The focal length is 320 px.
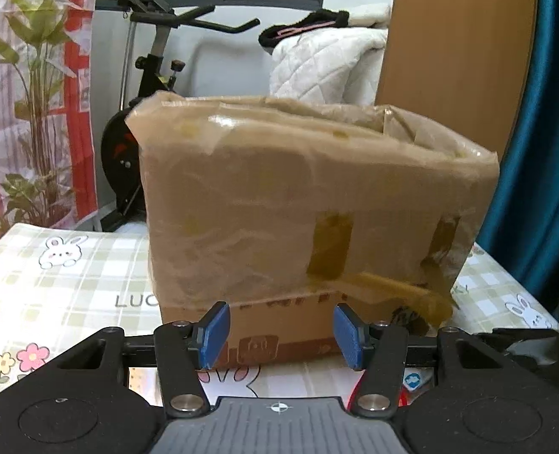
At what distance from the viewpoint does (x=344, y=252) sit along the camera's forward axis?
0.233m

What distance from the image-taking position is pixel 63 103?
768 millimetres

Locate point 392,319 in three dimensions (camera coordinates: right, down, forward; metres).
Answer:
(0.117, 0.095, 0.305)

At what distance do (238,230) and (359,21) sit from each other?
2.767 feet

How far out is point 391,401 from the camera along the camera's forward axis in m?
0.059

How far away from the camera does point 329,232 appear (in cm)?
22.0

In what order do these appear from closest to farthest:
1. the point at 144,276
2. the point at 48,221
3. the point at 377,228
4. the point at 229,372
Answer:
the point at 377,228
the point at 229,372
the point at 144,276
the point at 48,221

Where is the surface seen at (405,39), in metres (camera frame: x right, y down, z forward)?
(0.256, -0.386, 0.531)

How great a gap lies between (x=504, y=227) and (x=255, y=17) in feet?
3.869

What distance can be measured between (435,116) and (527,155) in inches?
8.99

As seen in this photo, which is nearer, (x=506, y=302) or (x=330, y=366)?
(x=330, y=366)

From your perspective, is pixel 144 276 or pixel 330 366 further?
pixel 144 276

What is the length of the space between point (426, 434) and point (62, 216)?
45.36 inches

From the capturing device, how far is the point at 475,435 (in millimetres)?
42

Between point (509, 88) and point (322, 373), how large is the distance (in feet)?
2.168

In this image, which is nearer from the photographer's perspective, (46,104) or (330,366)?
(330,366)

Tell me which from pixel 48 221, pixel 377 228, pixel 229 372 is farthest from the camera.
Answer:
pixel 48 221

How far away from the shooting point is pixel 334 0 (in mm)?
1002

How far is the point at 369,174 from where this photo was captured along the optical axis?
201 mm

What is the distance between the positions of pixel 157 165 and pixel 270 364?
0.225 meters

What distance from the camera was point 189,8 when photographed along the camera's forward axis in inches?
46.86

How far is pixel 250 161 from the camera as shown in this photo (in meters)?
0.181

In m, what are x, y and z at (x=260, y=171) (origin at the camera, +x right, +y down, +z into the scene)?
(-0.011, -0.033, 0.185)
